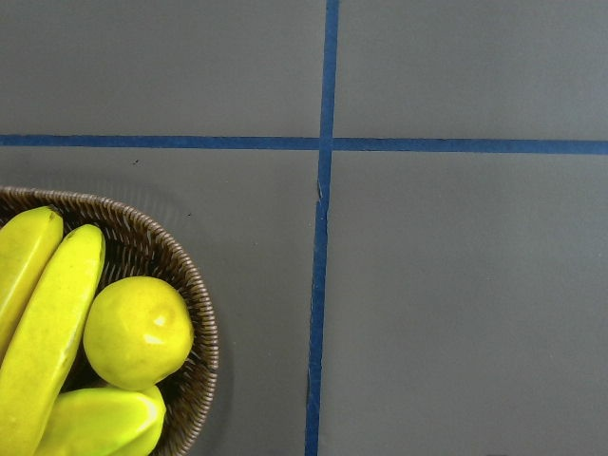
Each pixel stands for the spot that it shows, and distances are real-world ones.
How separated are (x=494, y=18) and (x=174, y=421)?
1.257 ft

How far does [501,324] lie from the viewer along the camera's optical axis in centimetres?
32.2

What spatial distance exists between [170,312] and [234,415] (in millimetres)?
106

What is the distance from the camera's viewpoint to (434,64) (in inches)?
13.21

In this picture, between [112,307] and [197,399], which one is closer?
[112,307]

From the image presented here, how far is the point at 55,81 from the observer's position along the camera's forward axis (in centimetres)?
38.1

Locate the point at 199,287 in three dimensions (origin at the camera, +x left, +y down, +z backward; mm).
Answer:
(75, 43, -308)

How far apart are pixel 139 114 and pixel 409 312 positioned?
0.894 feet

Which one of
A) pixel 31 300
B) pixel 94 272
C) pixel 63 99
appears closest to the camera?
pixel 31 300

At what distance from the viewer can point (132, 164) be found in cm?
36.7

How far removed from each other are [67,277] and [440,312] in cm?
26.5

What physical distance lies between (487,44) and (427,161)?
0.10 metres

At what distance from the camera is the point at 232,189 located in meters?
0.35

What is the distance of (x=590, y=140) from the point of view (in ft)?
1.04

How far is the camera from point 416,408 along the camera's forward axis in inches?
12.90

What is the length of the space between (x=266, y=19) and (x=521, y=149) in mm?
223

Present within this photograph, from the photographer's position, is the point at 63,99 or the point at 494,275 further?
the point at 63,99

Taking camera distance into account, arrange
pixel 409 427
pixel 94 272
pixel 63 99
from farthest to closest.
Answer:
pixel 63 99
pixel 409 427
pixel 94 272

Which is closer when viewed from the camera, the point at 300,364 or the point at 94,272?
the point at 94,272

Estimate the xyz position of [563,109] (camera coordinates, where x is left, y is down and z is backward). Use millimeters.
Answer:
(-189, -86, -321)

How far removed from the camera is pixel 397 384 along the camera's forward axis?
13.01 inches

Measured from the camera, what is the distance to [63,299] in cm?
28.9

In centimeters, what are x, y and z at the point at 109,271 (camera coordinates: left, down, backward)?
(15.9, 3.6, -35.7)
